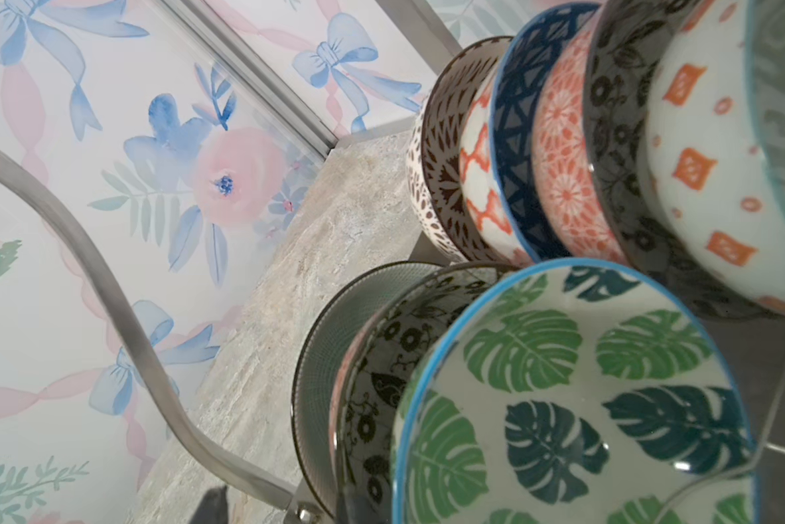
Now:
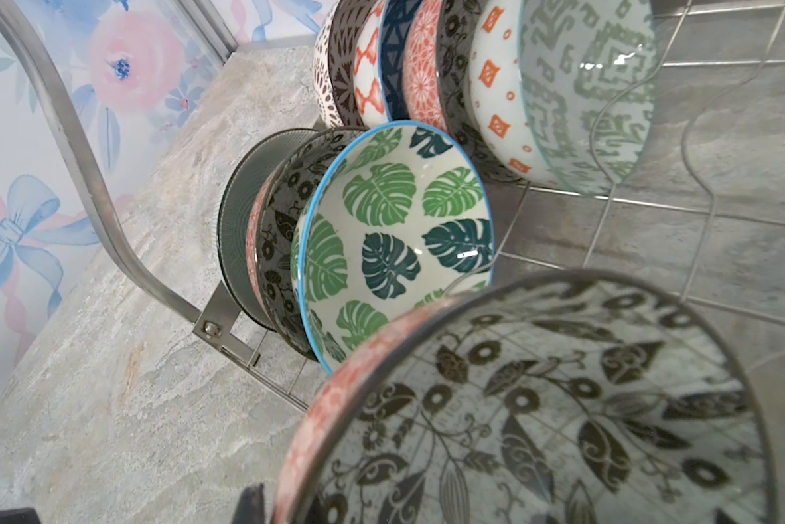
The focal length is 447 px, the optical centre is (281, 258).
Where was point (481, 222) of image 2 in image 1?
[715, 392]
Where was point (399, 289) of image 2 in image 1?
[576, 488]
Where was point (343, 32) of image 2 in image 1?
[443, 123]
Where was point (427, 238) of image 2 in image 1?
[613, 408]
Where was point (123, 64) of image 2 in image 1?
[226, 180]
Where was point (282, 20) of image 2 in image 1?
[380, 107]
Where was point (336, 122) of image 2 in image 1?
[444, 243]
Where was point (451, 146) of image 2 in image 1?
[638, 283]
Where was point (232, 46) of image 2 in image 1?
[332, 142]
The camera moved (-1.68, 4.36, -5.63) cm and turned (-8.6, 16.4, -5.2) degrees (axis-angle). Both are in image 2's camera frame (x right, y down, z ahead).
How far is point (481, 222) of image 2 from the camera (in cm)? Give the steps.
Match in image 1: (715, 392)
Lens distortion: small, but non-square pixels can throw off triangulation
Depth: about 23.7 cm
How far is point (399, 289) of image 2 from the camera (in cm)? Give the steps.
Match in image 1: (576, 488)
Lens distortion: small, but non-square pixels can throw off triangulation
Depth: about 26.0 cm
